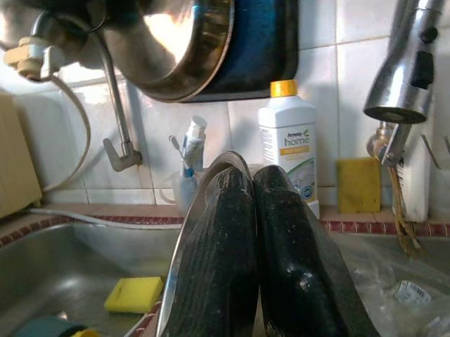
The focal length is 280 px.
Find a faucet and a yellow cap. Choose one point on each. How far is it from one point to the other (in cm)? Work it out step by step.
Faucet: at (401, 94), depth ≈ 23.1 cm
Yellow cap: at (280, 88), depth ≈ 41.2 cm
Offset across the image ≈ 8.4 cm
Depth offset = 41.2 - 23.1 = 18.1 cm
Distance = sqrt(offset across the image^2 + depth offset^2) = sqrt(8.4^2 + 18.1^2) = 20.0 cm
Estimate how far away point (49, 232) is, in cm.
58.6
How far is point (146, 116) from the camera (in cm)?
57.4
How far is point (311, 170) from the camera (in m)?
0.424
